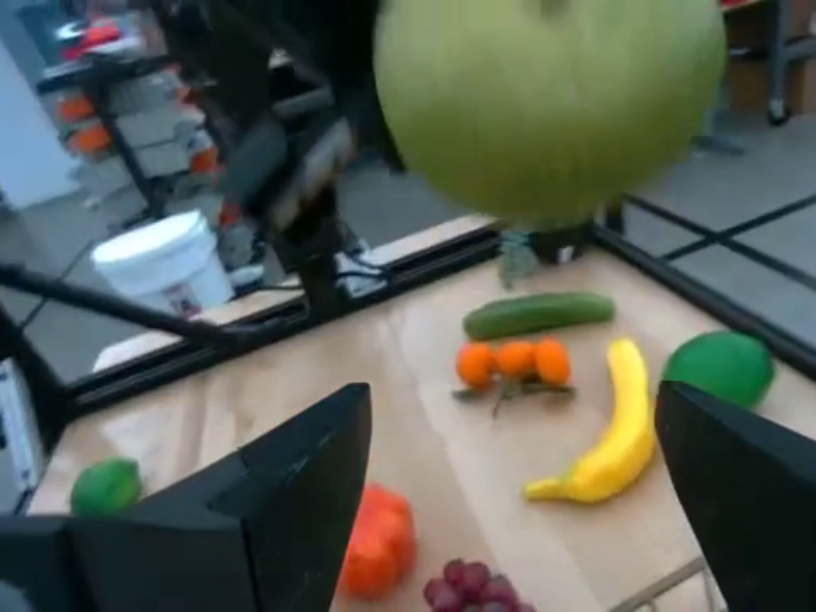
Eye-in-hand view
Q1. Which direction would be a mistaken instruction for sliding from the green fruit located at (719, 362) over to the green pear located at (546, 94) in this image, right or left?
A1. right

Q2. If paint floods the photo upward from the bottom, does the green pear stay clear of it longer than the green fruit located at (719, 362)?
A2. yes

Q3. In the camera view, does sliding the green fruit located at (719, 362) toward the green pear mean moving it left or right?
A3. left

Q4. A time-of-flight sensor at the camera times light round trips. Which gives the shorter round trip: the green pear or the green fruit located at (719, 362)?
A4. the green pear

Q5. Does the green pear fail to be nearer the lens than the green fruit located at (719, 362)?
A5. no

